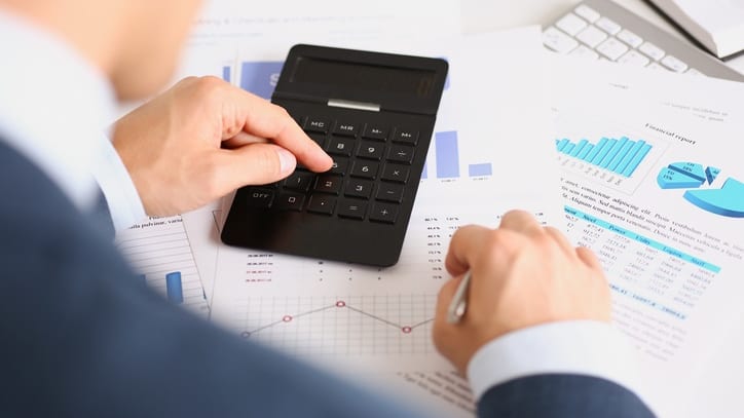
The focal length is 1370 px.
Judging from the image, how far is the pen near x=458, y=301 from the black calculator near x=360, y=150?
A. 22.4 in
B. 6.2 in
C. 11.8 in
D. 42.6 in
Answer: B
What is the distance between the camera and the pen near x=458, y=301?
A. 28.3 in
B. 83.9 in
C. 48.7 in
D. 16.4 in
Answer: A
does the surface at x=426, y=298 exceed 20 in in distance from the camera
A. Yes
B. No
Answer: A
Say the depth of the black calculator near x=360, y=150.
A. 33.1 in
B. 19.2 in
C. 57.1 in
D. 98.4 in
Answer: A
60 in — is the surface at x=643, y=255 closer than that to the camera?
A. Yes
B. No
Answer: A
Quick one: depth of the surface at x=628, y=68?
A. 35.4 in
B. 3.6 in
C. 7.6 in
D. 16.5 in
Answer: A
